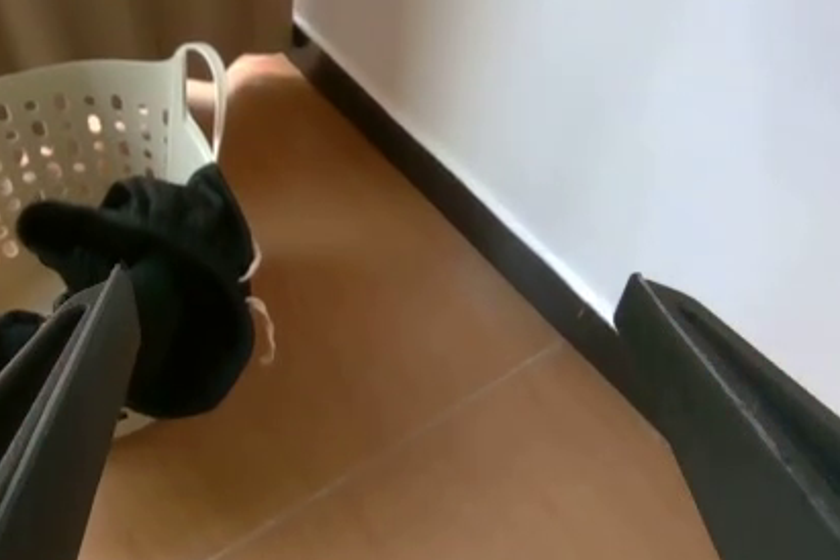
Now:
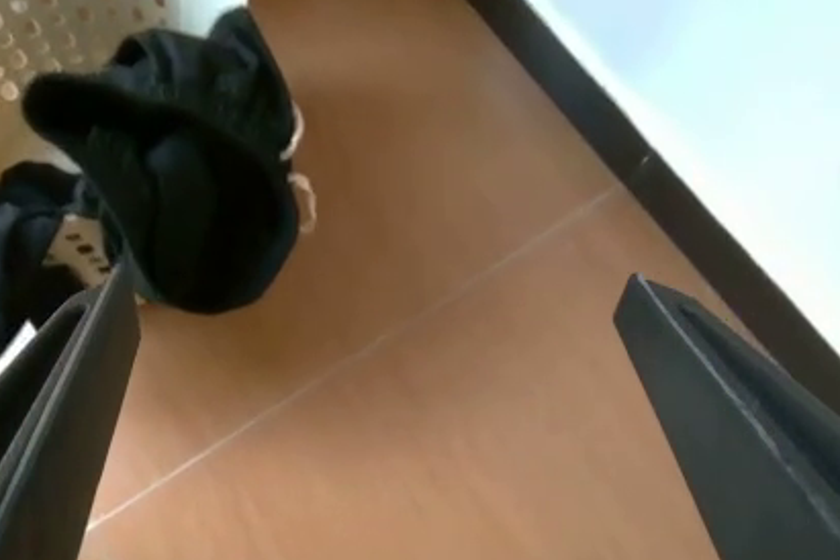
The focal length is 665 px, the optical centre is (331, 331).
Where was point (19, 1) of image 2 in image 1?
[30, 173]
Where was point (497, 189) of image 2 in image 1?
[451, 343]
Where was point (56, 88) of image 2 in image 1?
[43, 210]
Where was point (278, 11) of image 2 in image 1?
[256, 196]
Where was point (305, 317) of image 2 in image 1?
[268, 458]
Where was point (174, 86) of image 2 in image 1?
[149, 217]
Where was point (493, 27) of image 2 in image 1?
[442, 211]
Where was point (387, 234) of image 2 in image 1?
[348, 381]
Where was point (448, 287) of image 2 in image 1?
[407, 430]
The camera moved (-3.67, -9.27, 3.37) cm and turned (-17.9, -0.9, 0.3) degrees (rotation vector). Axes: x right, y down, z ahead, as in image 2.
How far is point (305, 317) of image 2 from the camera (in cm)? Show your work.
In image 1: (268, 458)
Lens distortion: small
Corrected for the turn = (268, 458) rotated by (17.9, 0.9, -0.3) degrees = (279, 249)
Shift in y = 249 - 317 = -68 px
Pixels from centre = 249 - 331 = -82 px
Depth = (focal length * move down - pixels from centre * move ahead) / shift = (665 * (-9.27) - (-82) * 3.37) / (-68) = (-6164.55 - (-276.34)) / (-68) = -5888.21 / (-68) = 86.6 cm
